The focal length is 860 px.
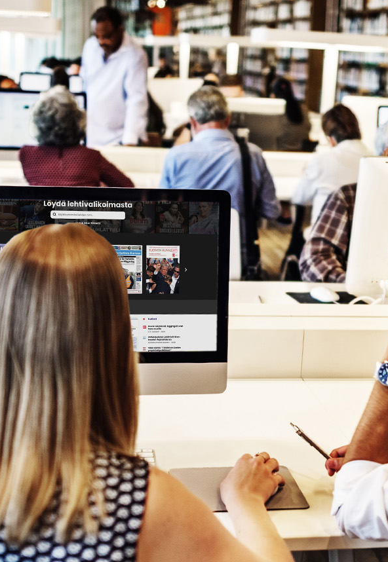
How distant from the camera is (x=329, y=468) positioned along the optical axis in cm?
161

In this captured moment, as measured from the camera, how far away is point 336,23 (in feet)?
42.7

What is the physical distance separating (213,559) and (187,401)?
39.3 inches

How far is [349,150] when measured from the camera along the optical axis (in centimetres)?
433

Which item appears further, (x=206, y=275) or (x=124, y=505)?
(x=206, y=275)

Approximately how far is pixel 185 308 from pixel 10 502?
875 millimetres

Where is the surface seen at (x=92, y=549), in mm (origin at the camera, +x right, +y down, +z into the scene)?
(-108, 286, 898)

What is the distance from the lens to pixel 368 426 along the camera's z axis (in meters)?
1.57

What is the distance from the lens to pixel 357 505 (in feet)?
4.39

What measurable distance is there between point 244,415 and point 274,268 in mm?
4336

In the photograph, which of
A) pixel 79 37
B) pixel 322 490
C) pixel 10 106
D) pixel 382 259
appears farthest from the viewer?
pixel 79 37

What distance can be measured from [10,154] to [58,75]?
1.58 m

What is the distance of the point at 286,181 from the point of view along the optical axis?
581 cm

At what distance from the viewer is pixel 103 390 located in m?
1.00

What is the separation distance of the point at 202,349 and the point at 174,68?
13.7 meters

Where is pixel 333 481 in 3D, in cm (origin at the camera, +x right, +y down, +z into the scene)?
(27, 38, 162)

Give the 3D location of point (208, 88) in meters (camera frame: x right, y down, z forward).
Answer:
(0.07, -0.90, 4.15)

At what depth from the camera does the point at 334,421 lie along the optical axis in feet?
6.17

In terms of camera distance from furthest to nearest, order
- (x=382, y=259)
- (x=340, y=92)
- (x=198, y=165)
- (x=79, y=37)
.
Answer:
1. (x=79, y=37)
2. (x=340, y=92)
3. (x=198, y=165)
4. (x=382, y=259)

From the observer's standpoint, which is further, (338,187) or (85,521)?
(338,187)

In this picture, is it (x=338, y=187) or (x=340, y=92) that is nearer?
(x=338, y=187)

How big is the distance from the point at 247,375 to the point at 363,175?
2.17ft

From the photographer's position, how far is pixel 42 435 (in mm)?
932
